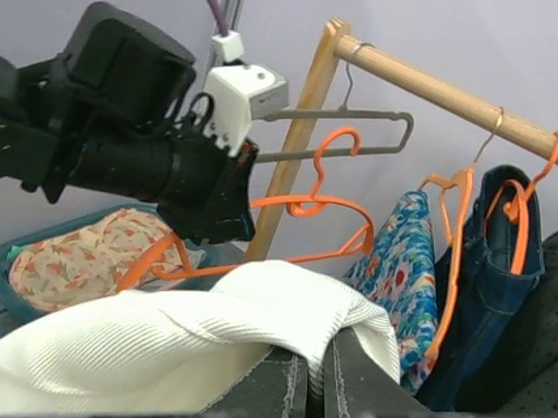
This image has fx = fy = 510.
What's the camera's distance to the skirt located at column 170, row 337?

4.5 inches

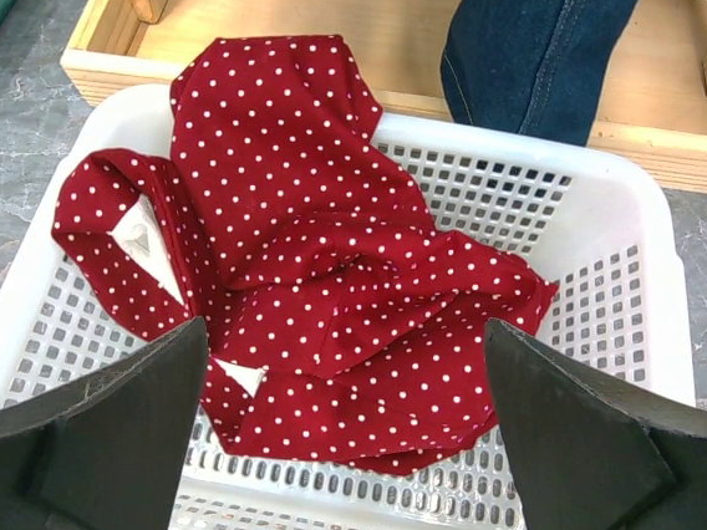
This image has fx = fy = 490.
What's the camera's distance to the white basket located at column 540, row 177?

11.8 inches

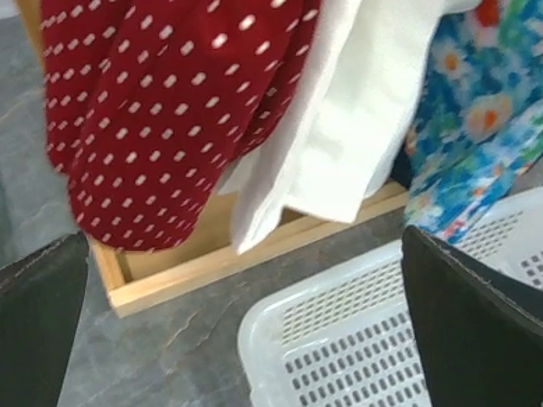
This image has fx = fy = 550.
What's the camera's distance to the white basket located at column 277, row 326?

18.5 inches

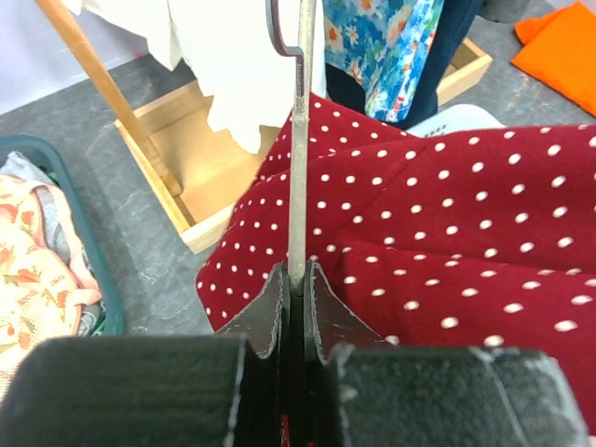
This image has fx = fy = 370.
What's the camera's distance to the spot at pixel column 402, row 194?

6.1 inches

